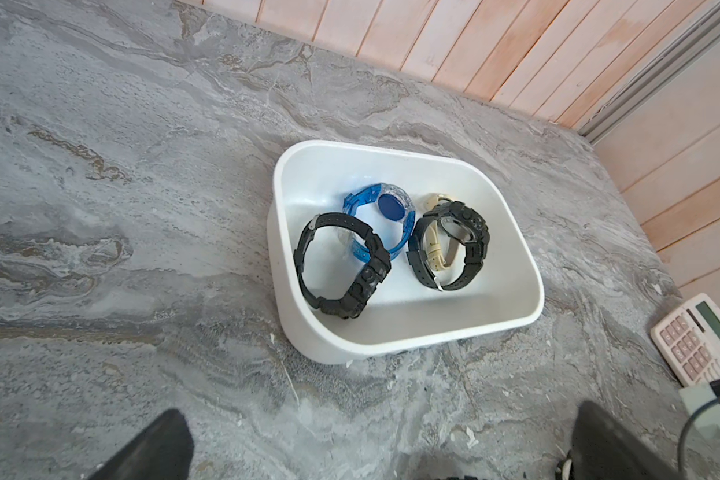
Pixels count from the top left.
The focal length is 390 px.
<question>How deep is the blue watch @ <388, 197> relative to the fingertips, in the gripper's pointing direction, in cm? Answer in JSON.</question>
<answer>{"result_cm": 26.3}</answer>
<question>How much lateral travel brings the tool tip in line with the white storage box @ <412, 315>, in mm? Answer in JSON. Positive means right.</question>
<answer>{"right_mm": 27}</answer>
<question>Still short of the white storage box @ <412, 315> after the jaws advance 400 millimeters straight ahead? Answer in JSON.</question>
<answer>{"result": false}</answer>
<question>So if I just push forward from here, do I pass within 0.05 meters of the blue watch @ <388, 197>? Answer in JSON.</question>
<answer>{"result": false}</answer>
